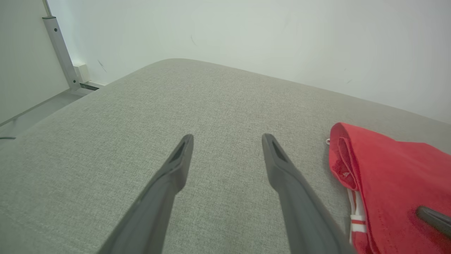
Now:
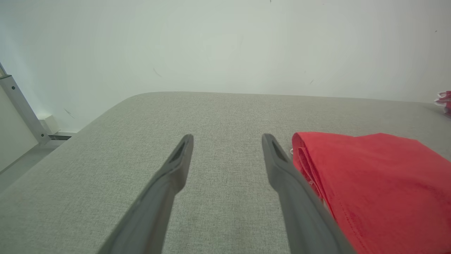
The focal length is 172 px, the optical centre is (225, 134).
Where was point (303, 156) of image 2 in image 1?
[345, 146]
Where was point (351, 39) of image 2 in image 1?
[407, 44]
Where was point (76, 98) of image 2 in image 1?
[111, 52]
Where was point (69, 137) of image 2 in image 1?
[97, 88]
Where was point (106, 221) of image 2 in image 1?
[137, 164]
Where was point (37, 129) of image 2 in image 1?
[70, 75]
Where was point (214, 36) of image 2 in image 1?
[261, 11]
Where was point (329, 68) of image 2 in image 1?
[375, 70]
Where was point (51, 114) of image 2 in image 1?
[85, 63]
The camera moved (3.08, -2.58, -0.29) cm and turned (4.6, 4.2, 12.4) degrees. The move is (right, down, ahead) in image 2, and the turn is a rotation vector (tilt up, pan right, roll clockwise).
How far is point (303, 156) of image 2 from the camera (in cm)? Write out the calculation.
Match in image 1: (345, 146)
Lens distortion: small
With the camera's turn undone = (345, 146) rotated by (-4.6, -4.2, -12.4) degrees = (329, 135)
Disparity in x = 329 - 303 = 26 px
Pixels from centre = 329 - 225 = 104 px
Depth = (focal length * move right - pixels from centre * move ahead) / disparity = (172 * 3.08 - 104 * (-0.29)) / 26 = (529.76 - (-30.16)) / 26 = 559.92 / 26 = 21.5 cm
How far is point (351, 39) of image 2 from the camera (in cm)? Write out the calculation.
Match in image 1: (407, 44)
Lens distortion: too large to triangulate
Depth by eye ~ 55.8 cm
